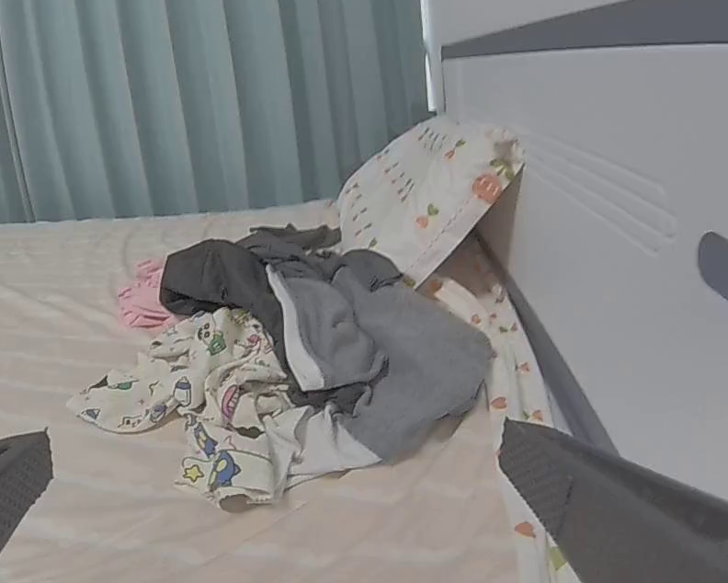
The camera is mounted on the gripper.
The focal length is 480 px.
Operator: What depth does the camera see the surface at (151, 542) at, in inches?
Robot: around 16.6 in
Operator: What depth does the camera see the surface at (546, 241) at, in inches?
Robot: around 27.2 in
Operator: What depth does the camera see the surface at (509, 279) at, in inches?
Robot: around 33.7 in
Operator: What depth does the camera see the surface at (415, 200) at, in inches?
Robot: around 31.9 in
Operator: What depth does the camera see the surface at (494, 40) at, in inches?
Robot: around 31.7 in
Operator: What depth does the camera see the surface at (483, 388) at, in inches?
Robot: around 23.4 in
